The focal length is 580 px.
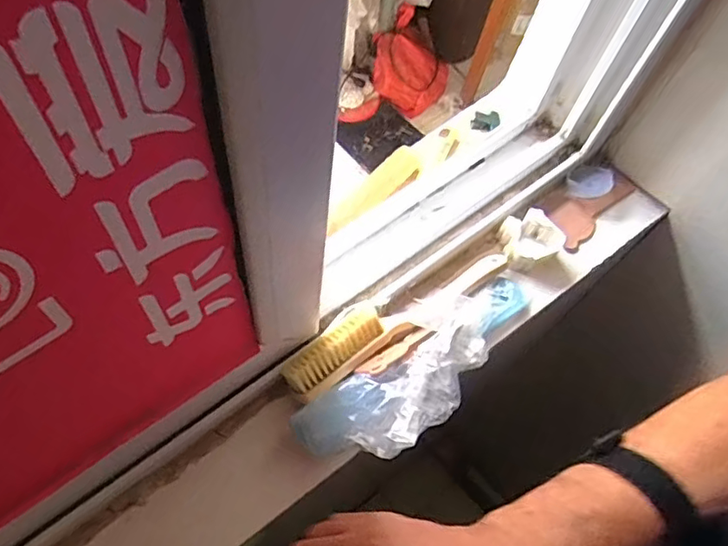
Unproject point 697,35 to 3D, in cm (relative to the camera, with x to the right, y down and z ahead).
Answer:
(28.3, -20.2, 56.2)

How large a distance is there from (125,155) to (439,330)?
0.36 m

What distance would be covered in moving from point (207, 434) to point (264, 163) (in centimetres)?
29.4

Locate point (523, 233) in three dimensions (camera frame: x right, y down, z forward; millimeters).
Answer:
(154, -37, 603)

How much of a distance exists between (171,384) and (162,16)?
0.31 m

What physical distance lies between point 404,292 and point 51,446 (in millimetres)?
336

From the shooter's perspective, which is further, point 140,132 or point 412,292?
point 412,292

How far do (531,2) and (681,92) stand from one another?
180.5cm

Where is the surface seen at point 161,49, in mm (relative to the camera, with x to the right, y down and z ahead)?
(-70, -76, 197)

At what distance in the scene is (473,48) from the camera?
2283 millimetres

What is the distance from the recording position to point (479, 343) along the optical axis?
524 mm

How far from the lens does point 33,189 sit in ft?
0.65

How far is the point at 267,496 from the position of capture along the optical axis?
0.47m

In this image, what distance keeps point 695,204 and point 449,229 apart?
24.4 cm

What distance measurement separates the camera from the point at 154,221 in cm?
25.9

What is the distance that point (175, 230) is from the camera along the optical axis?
0.28 metres

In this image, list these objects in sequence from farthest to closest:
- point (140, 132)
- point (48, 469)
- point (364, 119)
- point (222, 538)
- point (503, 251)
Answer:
point (364, 119), point (503, 251), point (222, 538), point (48, 469), point (140, 132)

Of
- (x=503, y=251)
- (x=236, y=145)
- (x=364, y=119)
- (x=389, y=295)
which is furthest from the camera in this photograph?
(x=364, y=119)

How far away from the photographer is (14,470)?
392 millimetres

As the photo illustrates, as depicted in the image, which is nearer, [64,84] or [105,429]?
[64,84]

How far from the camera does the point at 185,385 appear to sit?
1.448 ft

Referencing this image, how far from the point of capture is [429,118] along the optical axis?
2160 millimetres

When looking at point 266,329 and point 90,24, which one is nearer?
point 90,24
